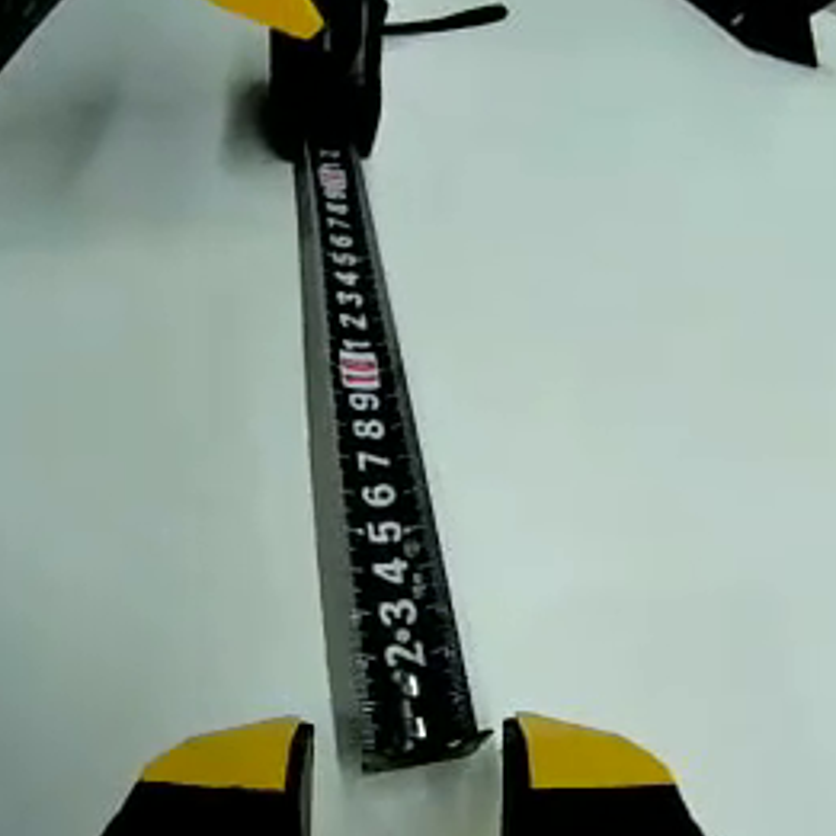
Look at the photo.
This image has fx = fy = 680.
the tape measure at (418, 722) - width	2.4 centimetres
